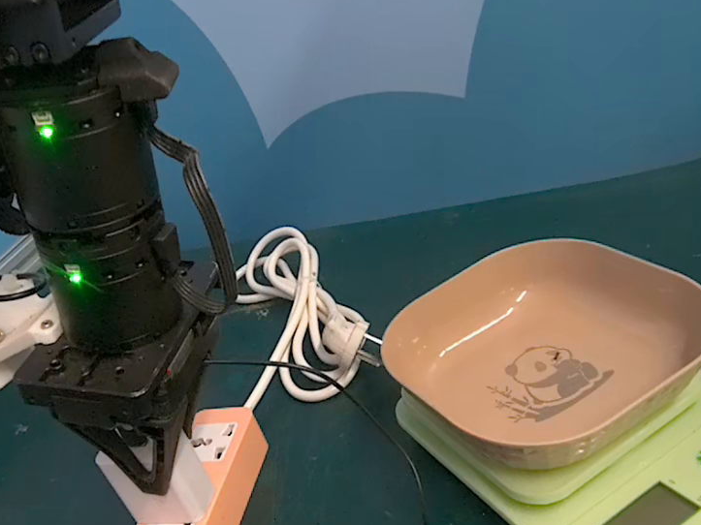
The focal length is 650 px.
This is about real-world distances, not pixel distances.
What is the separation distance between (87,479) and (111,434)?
0.604 ft

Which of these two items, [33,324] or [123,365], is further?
[33,324]

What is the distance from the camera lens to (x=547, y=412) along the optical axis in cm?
33.7

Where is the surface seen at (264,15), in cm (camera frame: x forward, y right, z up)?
(62.6, -8.5, 21.2)

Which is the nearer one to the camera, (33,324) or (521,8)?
(33,324)

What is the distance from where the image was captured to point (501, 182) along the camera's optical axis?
2.133 feet

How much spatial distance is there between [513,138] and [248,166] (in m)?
0.271

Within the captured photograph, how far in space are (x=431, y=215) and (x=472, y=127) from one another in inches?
3.31

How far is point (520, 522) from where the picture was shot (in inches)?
12.12

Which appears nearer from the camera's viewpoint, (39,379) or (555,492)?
(39,379)

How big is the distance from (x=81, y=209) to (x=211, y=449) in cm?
20.1

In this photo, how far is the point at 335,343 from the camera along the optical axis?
449 millimetres

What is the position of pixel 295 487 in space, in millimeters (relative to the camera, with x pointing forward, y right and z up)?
(385, -35, -130)

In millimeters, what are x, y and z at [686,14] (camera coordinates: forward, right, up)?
(554, 252, 174)

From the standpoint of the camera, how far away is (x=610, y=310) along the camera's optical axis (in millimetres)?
376

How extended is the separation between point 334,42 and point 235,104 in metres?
0.124

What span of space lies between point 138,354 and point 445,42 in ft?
1.426

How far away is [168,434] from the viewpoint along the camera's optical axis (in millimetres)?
295

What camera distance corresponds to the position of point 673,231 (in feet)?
1.640

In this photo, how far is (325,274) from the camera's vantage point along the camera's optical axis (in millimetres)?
586

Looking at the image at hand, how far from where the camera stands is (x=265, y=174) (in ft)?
2.327

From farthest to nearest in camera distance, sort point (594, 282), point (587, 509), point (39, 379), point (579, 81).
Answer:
point (579, 81), point (594, 282), point (587, 509), point (39, 379)

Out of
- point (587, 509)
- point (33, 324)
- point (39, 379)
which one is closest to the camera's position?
point (39, 379)
